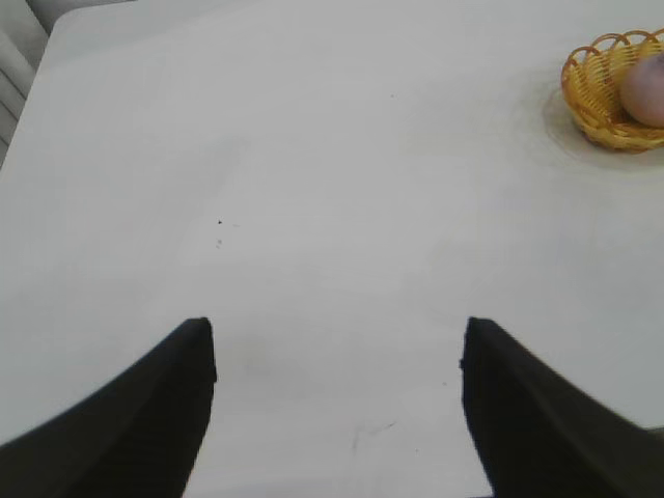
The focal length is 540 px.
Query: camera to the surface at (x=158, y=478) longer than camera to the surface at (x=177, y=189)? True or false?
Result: false
